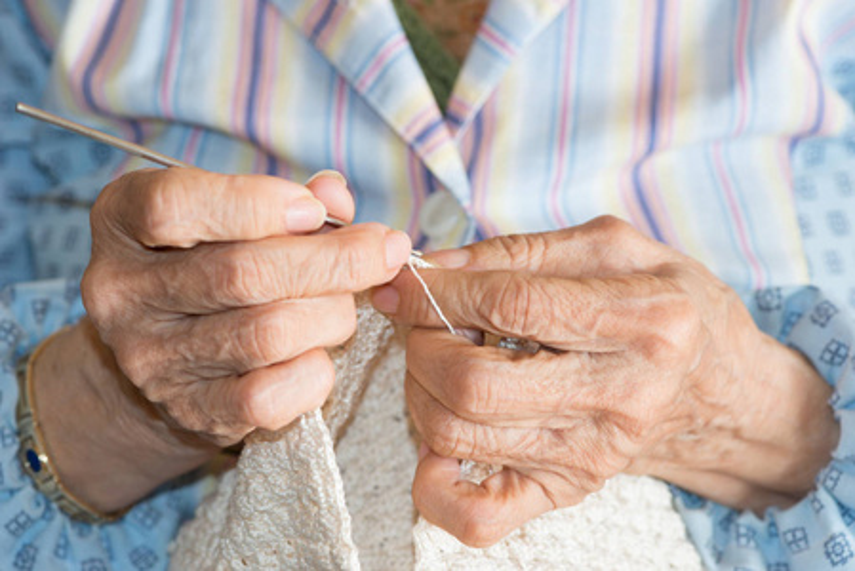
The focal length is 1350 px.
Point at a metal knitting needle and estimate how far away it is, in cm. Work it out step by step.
Pixel: (122, 145)
Edges: (16, 107), (347, 225)
Apparent span = √((347 − 16)² + (225 − 107)²) = 351 px
Actual span ≈ 9.9 cm
Depth = focal length × actual span ÷ apparent span = 1350 × 9.9 ÷ 351 = 38.1 cm
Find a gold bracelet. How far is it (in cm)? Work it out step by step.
Pixel: (39, 448)
Edges: (18, 362), (75, 518)
Apparent span = √((75 − 18)² + (518 − 362)²) = 166 px
Actual span ≈ 5.7 cm
Depth = focal length × actual span ÷ apparent span = 1350 × 5.7 ÷ 166 = 46.4 cm
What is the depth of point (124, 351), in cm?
40.0
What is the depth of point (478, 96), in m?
0.478
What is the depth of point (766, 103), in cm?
49.3
